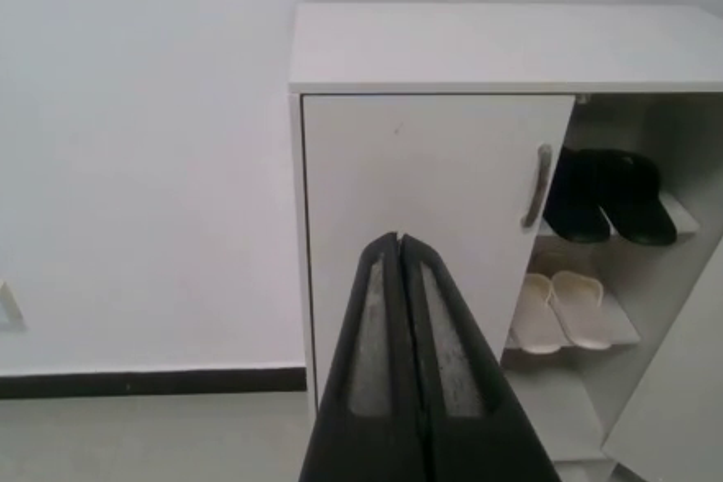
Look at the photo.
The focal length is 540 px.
To move the handle toward the middle of the image, do I slide it left or right?
left
Dragging both straight at the camera, does the white slipper reach it before the handle?
no
Towing the white slipper and the handle away from the lens together, is the handle the trailing one?
yes
